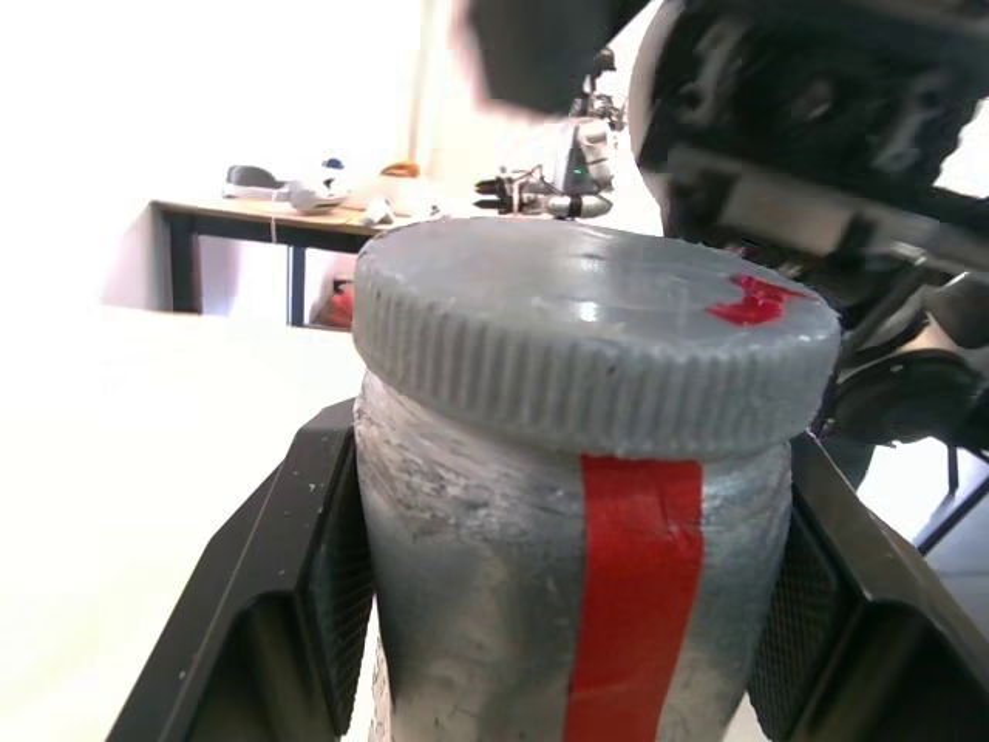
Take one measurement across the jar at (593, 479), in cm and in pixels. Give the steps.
Physical size ≈ 4.6 cm
Edges: (359, 479), (790, 479)
Size in the image = 790 − 359 = 431 px
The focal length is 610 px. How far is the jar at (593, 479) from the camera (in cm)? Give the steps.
Distance from the camera = focal length × physical size / size in the image = 610 × 4.6 / 431 = 6.5 cm
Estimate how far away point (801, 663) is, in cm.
6.5
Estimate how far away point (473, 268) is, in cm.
6.5
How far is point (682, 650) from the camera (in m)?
0.060
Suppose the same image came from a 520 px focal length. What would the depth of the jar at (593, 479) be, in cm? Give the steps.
Distance from the camera = focal length × physical size / size in the image = 520 × 4.6 / 431 = 5.5 cm
